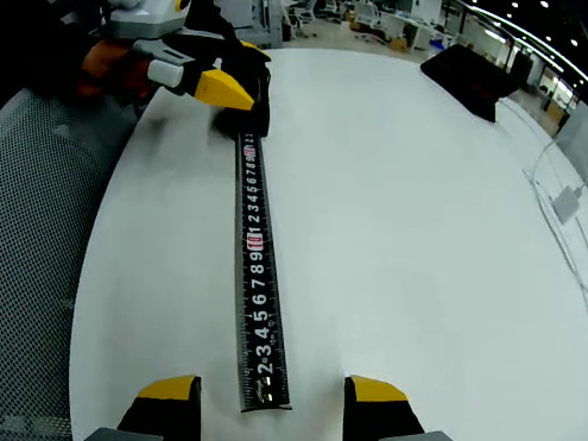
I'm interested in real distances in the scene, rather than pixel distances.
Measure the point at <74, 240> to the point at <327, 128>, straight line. 0.292 m
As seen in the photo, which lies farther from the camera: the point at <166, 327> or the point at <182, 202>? the point at <182, 202>
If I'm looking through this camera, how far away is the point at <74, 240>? 0.179 m
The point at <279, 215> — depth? 0.192 m
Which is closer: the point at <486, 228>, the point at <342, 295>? the point at <342, 295>
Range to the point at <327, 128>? 0.267 m
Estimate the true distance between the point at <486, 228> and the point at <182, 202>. 0.288 m
